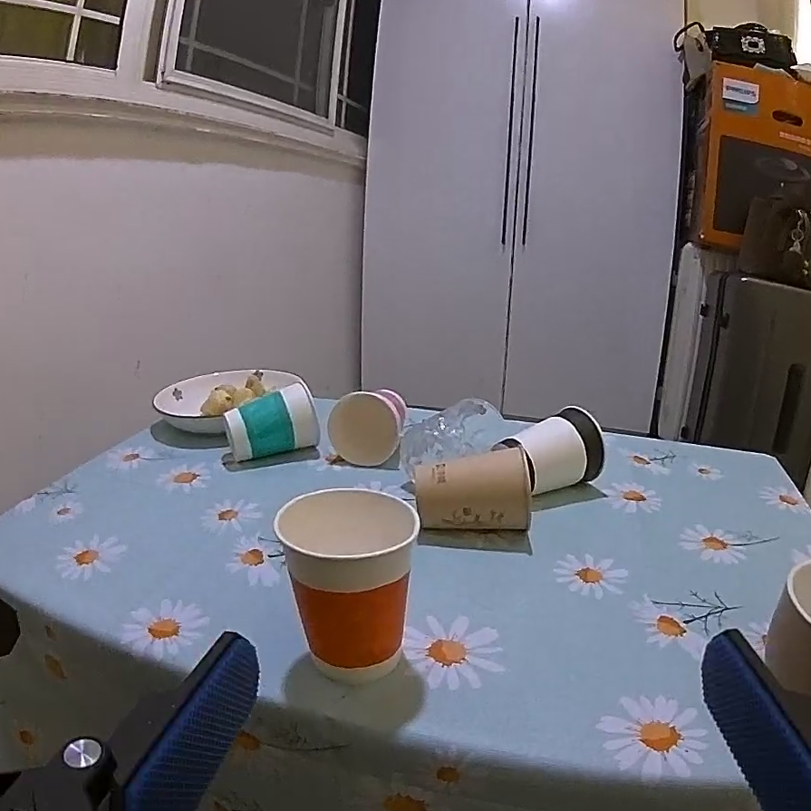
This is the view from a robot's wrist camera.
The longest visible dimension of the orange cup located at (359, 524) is 4 inches.
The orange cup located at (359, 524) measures 2 inches across.
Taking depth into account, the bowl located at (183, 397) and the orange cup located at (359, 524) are 21 inches apart.
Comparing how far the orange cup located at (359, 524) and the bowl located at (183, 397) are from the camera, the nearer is the orange cup.
